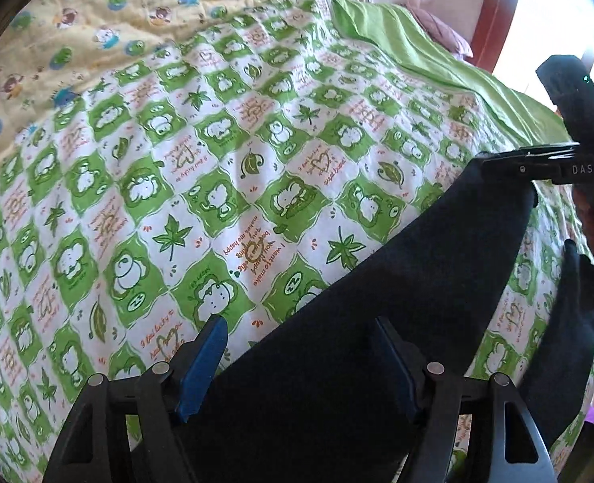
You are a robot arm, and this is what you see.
Between pixel <297, 114> and the dark pants at <405, 289>, what's closest to the camera?
A. pixel <297, 114>
B. the dark pants at <405, 289>
B. the dark pants at <405, 289>
Estimate the distance that separates pixel <86, 261> and the dark pants at <405, 289>.
A. 7.1 cm
B. 20.7 cm
C. 10.1 cm
D. 14.4 cm
B. 20.7 cm
Okay, pixel <410, 302> versus pixel <186, 199>: which one's closer to the camera?
A. pixel <410, 302>
B. pixel <186, 199>
A. pixel <410, 302>
Tell me whether pixel <425, 345> is closer to the camera than pixel <334, 262>.
A. No
B. Yes
B. Yes
What depth would a depth sensor at the camera report for pixel <443, 270>?
A. 13.2 cm
B. 22.6 cm
C. 38.8 cm
A. 13.2 cm
Find the distance between pixel <86, 261> and the camera.
A. 6.5 cm
B. 12.4 cm
C. 1.8 cm
D. 3.4 cm
B. 12.4 cm
